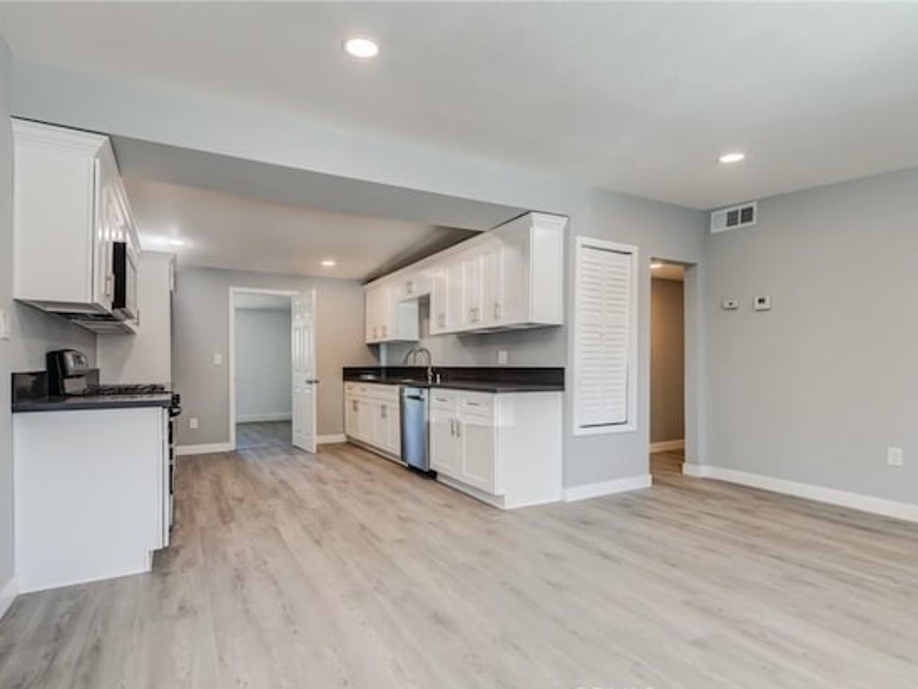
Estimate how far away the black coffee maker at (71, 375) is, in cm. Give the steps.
Edge pixels: (46, 371), (97, 371)
Physical size ≈ 30.1 cm
Apparent size = 97 - 46 = 51 px
Focal length ≈ 510 px
Distance = focal length × physical size / apparent size = 510 × 30.1 / 51 = 301.0 cm
